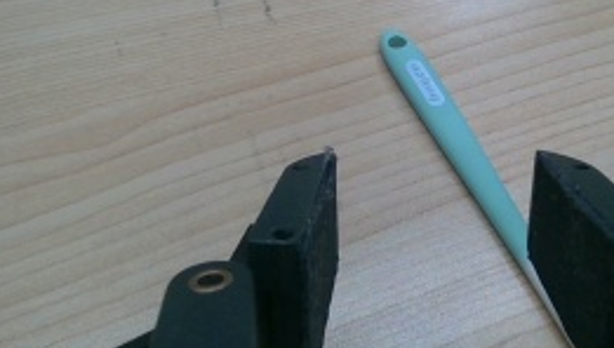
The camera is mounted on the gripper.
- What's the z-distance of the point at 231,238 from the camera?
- 0.18 m
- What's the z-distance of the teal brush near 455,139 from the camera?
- 0.18 m
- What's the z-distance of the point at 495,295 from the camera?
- 0.16 m
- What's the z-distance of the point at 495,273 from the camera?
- 0.16 m
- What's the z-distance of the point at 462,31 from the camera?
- 0.22 m
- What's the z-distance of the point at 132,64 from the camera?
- 0.22 m
